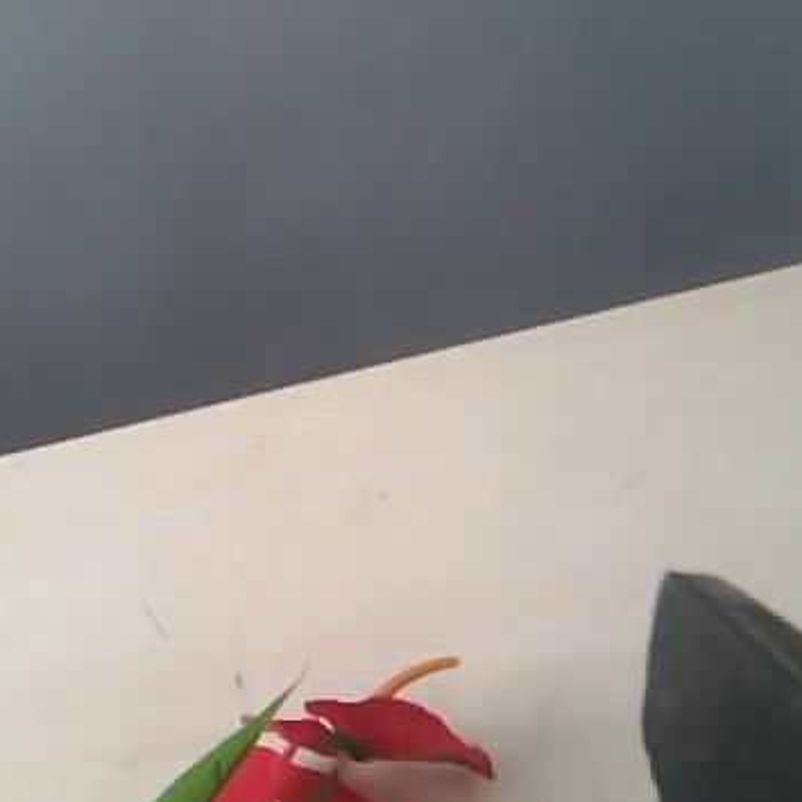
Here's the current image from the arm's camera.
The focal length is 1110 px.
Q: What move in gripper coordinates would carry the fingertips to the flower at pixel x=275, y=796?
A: right by 0.1 centimetres / down by 24.1 centimetres / forward by 24.6 centimetres
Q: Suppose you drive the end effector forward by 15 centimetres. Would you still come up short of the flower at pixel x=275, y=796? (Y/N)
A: Y
